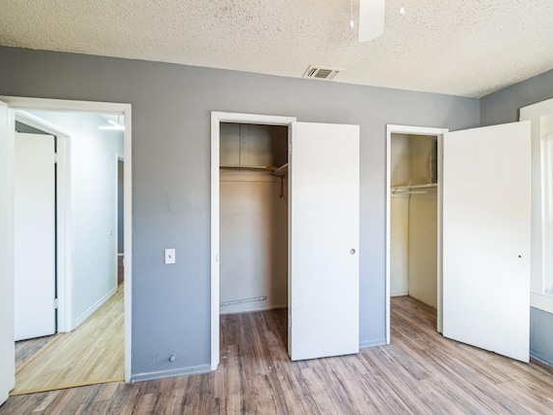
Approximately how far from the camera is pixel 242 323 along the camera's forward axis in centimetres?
308

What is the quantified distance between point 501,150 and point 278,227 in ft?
8.18

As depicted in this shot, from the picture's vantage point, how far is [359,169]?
2.43m

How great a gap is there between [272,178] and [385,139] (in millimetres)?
1480

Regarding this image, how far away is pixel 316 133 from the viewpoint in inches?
89.8

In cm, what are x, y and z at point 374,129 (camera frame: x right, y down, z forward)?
(98, -78, 257)

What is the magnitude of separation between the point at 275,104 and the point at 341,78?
67 centimetres

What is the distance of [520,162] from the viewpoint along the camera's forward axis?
2.32 metres

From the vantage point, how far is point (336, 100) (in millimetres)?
2483

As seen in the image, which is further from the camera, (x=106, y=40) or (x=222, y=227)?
(x=222, y=227)

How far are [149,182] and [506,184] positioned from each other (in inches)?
125

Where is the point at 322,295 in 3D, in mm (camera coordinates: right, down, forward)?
(412, 796, 2324)

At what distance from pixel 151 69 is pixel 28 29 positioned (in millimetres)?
737

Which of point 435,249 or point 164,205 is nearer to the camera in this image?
point 164,205

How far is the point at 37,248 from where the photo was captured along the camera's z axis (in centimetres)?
265

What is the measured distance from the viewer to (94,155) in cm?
331

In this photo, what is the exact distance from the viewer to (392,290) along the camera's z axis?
3.92 metres

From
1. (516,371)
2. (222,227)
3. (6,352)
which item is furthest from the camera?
(222,227)

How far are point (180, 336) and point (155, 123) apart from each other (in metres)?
1.76

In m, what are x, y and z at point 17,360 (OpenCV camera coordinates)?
(-2.27, 1.33, 2.26)

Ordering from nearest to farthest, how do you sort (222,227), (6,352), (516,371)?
(6,352) → (516,371) → (222,227)

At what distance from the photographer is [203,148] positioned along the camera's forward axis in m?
2.18

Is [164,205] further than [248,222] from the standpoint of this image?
No
